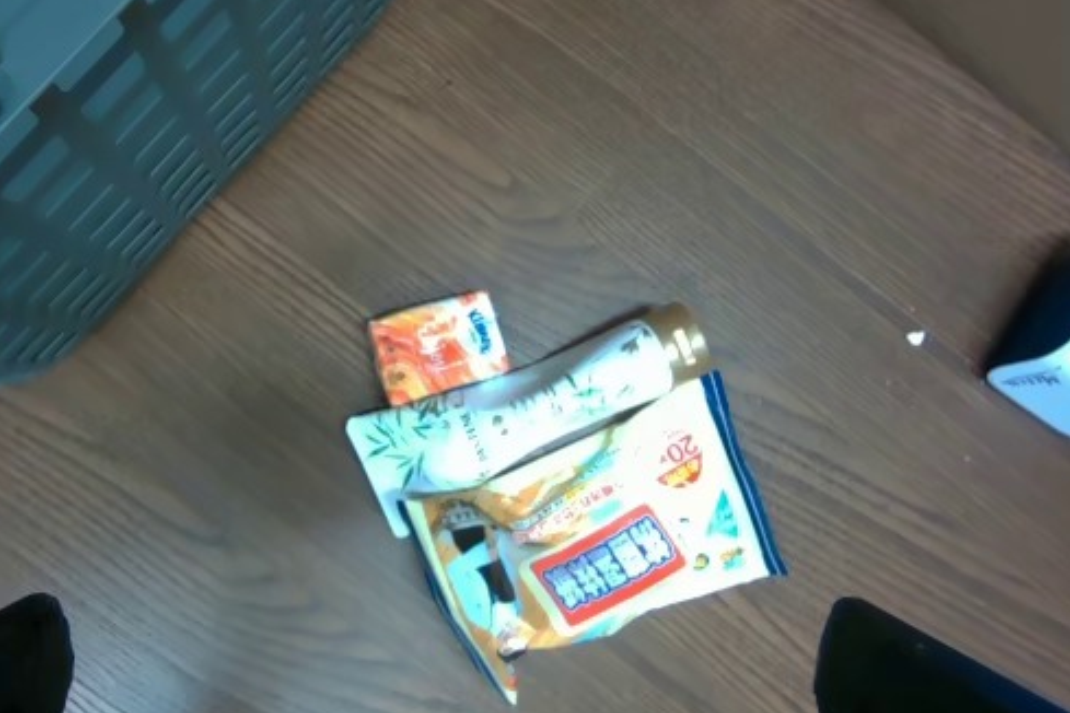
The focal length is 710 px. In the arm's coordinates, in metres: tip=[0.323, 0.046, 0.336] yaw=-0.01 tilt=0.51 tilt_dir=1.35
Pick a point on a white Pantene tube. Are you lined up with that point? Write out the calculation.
White Pantene tube: at (434, 442)
Going straight down, the gripper lands at: (367, 464)
Gap right in the picture: about 0.038 m
Gap up in the picture: about 0.014 m
Picture right, in the arm's axes = (cos(yaw), sin(yaw)) = (cos(-0.01), sin(-0.01)) = (1.000, -0.010)
Picture up, in the arm's axes = (-sin(yaw), cos(yaw)) = (0.010, 1.000)
Move = gap right * picture right + gap up * picture up = 0.038 * (1.000, -0.010) + 0.014 * (0.010, 1.000) = (0.038, 0.014) m
Goal = tip + move = (0.323, 0.046) + (0.038, 0.014) = (0.361, 0.060) m
Distance to move = sqrt(0.038^2 + 0.014^2) = 0.040 m
Lined up (within 0.02 m)? 0.040 >= 0.02, so no
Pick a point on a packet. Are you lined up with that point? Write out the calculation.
Packet: at (618, 528)
Going straight down, the gripper lands at: (367, 464)
Gap right in the picture: about 0.147 m
Gap up in the picture: about -0.036 m
Picture right, in the arm's axes = (cos(yaw), sin(yaw)) = (cos(-0.01), sin(-0.01)) = (1.000, -0.010)
Picture up, in the arm's axes = (-sin(yaw), cos(yaw)) = (0.010, 1.000)
Move = gap right * picture right + gap up * picture up = 0.147 * (1.000, -0.010) + (-0.036) * (0.010, 1.000) = (0.147, -0.037) m
Goal = tip + move = (0.323, 0.046) + (0.147, -0.037) = (0.470, 0.009) m
Distance to move = sqrt(0.147^2 + (-0.037)^2) = 0.152 m
Lined up (within 0.02 m)? 0.152 >= 0.02, so no
